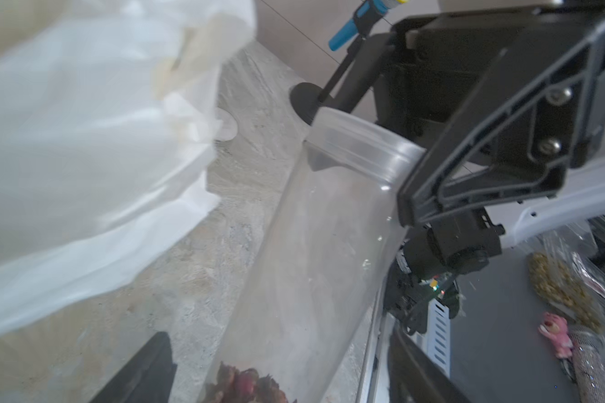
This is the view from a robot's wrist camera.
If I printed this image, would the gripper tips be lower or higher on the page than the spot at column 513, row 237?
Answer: lower
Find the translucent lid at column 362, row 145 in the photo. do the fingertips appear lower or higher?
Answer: lower
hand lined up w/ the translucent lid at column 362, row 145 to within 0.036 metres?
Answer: no
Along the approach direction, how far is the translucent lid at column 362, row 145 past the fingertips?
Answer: 0.049 metres
